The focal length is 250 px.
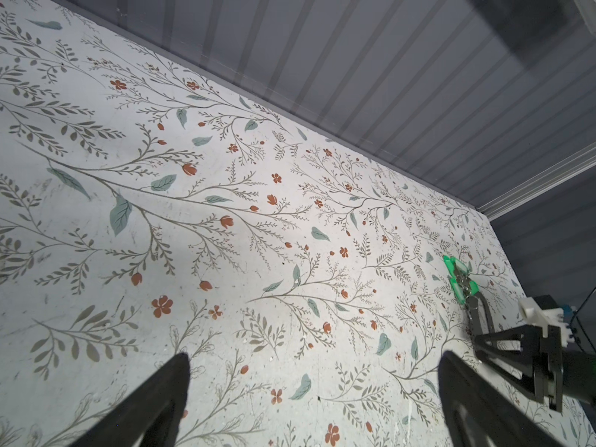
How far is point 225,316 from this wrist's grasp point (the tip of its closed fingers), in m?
0.174

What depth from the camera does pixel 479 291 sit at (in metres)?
0.506

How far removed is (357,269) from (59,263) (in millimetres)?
318

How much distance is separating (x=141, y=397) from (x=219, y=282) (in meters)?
0.190

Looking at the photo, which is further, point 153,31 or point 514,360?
point 153,31

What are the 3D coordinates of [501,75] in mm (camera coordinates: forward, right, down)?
(449, 384, -260)

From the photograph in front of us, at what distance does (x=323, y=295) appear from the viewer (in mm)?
314

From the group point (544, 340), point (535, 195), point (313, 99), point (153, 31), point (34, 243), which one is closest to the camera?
point (34, 243)

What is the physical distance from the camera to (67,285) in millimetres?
204

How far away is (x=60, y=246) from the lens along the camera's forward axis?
0.213 m

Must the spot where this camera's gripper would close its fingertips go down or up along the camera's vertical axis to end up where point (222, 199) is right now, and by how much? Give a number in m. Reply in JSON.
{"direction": "up", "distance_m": 0.077}

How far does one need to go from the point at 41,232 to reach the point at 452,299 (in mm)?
557

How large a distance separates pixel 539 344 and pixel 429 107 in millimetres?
422

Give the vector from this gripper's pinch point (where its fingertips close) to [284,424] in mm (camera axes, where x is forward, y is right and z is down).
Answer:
(134, -17, 118)

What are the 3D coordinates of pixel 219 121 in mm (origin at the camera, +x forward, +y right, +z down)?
(367, -111, -136)

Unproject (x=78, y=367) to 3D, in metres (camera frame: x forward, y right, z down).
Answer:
(0.186, -0.153, 0.094)

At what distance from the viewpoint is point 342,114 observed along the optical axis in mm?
514

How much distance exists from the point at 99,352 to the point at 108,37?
36.0 cm

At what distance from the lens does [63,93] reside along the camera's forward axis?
10.84 inches

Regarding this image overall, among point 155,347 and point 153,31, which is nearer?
point 155,347

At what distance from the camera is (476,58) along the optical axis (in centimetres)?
42.6

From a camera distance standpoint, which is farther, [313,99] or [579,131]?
[579,131]

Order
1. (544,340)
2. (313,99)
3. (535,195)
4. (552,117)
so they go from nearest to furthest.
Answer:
1. (544,340)
2. (313,99)
3. (552,117)
4. (535,195)

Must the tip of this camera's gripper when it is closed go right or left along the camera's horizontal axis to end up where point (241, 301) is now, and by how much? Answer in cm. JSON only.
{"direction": "left", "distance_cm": 6.2}

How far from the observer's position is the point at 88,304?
0.205m

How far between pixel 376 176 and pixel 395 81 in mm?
168

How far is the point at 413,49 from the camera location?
415 mm
